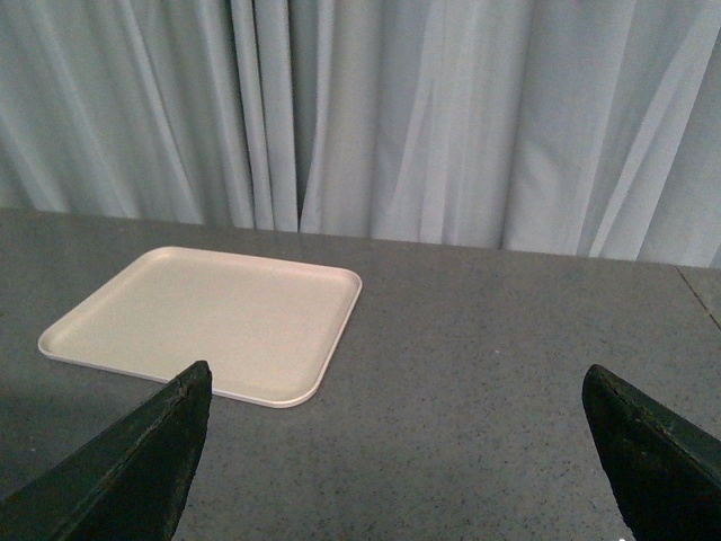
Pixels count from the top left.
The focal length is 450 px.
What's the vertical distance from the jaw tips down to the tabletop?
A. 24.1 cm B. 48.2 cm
A
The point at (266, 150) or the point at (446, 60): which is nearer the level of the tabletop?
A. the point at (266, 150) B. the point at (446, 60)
A
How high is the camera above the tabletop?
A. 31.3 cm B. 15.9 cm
A
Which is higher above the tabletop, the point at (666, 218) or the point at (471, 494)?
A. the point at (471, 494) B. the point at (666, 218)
B
